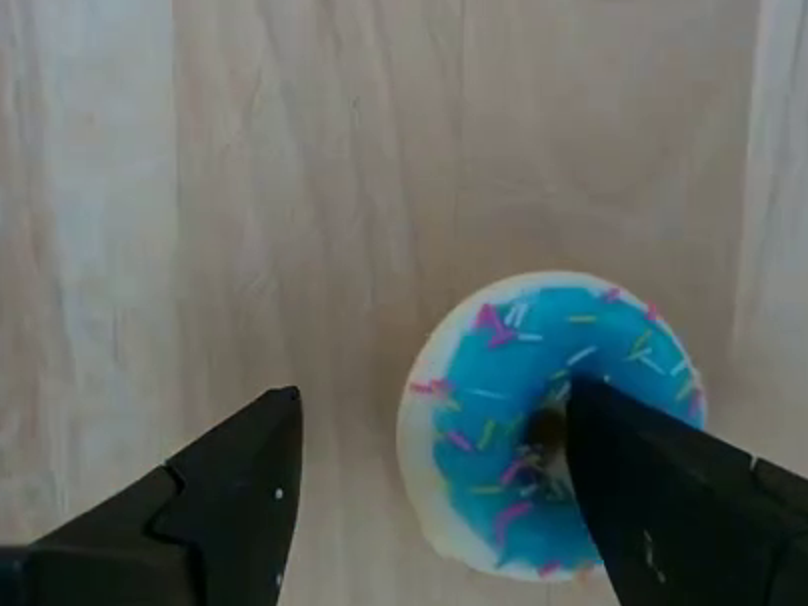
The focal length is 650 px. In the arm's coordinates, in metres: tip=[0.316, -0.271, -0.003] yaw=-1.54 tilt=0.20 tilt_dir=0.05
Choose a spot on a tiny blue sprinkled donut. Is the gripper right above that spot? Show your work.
Tiny blue sprinkled donut: at (549, 427)
Where the gripper would land: (429, 399)
Error right in the picture ≈ 0.020 m
Error up in the picture ≈ -0.004 m
Picture right, in the arm's axes = (cos(yaw), sin(yaw)) = (cos(-1.54), sin(-1.54)) = (0.031, -1.000)
Picture up, in the arm's axes = (-sin(yaw), cos(yaw)) = (1.000, 0.031)
Move = error right × picture right + error up × picture up = 0.020 × (0.031, -1.000) + (-0.004) × (1.000, 0.031) = (-0.003, -0.020) m
New position = tip + move = (0.316, -0.271) + (-0.003, -0.020) = (0.313, -0.291) m
Length of the move = √((-0.003)² + (-0.020)²) = 0.02022 m
Lined up (within 0.02 m)? 0.02022 ≥ 0.02, so no
